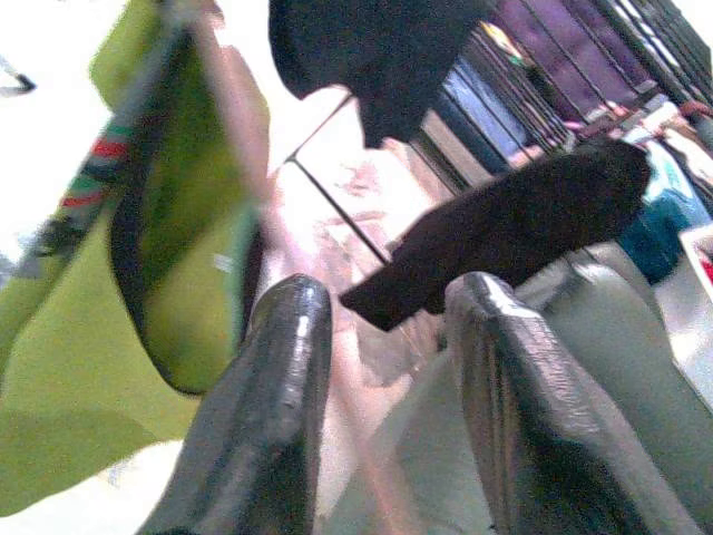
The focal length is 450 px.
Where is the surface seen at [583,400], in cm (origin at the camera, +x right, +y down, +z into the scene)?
(3.1, 1.9, 6.0)

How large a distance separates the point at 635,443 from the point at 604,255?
36.73 inches

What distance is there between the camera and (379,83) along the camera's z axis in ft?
2.273

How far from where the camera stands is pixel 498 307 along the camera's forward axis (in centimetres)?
7.8

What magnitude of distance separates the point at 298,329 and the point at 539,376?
0.037 metres

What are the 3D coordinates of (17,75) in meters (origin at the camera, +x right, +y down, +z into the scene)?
(-0.675, -0.373, 0.886)

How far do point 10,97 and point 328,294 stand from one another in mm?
1082

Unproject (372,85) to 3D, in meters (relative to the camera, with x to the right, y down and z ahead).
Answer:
(0.025, -0.277, 0.696)

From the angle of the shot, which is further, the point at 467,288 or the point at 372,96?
the point at 372,96

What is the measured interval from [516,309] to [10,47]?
120.8cm

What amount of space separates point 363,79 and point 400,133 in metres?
0.171

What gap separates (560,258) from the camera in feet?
2.470

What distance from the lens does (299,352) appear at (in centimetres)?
6.9

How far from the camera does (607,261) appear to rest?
0.869 meters

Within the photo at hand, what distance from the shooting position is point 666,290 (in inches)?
36.37

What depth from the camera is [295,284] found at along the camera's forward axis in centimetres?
8.5

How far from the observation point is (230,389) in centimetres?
6.3

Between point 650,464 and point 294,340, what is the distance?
0.052 metres

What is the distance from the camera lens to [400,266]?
28.35 inches
